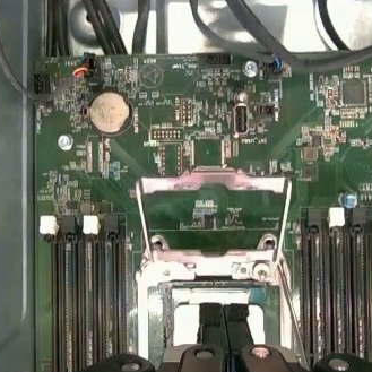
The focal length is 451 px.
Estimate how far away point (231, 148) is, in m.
0.225
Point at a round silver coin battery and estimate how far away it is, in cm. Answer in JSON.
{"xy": [109, 112], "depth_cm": 22.2}
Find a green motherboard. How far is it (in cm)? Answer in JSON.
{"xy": [212, 100], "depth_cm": 22.7}
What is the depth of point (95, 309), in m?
0.222
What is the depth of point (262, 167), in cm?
22.4
